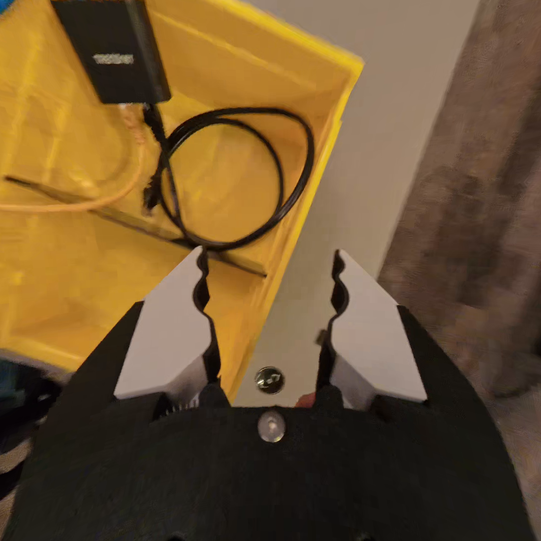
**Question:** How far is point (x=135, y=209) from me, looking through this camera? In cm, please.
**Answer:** 23.8

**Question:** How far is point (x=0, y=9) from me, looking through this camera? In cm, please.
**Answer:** 12.5

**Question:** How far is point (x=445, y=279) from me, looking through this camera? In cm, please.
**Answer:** 96.4

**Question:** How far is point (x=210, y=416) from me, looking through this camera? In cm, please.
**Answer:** 5.1

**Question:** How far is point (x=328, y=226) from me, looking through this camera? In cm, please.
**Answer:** 24.5

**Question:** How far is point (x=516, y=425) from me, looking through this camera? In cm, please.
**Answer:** 105.7

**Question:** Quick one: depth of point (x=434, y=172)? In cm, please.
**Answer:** 91.0

